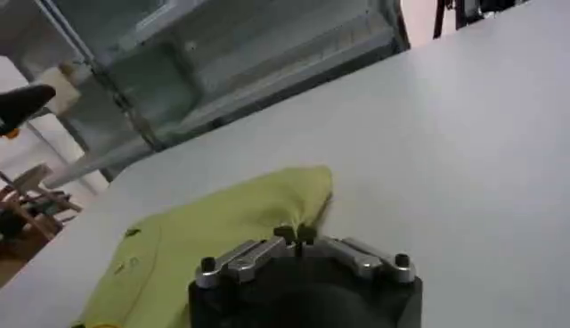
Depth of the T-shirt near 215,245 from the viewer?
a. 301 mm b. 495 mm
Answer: a.
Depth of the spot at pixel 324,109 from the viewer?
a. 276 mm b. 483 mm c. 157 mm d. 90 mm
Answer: b.
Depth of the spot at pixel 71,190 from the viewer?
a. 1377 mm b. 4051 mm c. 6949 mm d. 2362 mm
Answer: d.
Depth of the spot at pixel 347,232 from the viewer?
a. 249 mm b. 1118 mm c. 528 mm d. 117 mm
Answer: a.
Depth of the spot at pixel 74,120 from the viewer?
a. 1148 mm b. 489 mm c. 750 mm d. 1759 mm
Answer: d.
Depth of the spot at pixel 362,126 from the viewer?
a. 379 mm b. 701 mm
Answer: a.
